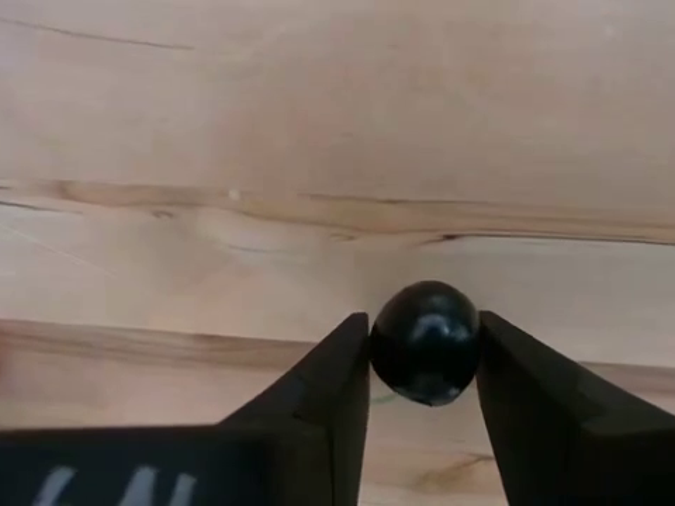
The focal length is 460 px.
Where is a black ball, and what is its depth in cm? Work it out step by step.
Pixel: (423, 346)
Endpoints: (425, 281), (425, 404)
Size in pixels = 404 - 281 = 123 px
Actual size: about 2.5 cm
Distance = focal length * actual size / size in pixels = 460 * 2.5 / 123 = 9.3 cm
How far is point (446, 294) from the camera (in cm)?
9.2
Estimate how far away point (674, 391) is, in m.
0.127
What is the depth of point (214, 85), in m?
0.086
